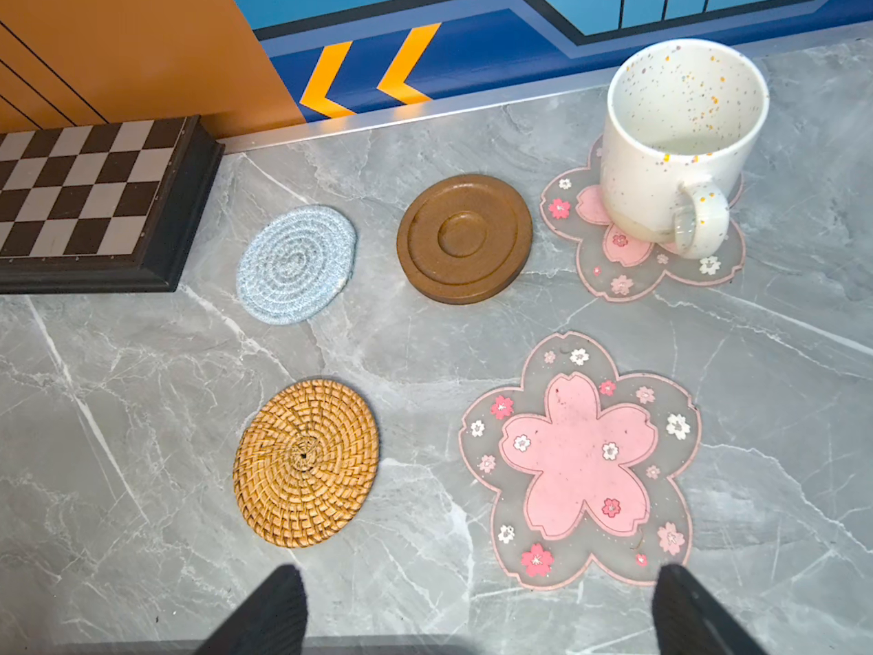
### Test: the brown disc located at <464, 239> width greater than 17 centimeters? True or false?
false

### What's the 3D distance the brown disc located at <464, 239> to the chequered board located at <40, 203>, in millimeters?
401 millimeters

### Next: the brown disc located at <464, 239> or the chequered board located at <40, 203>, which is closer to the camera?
the brown disc

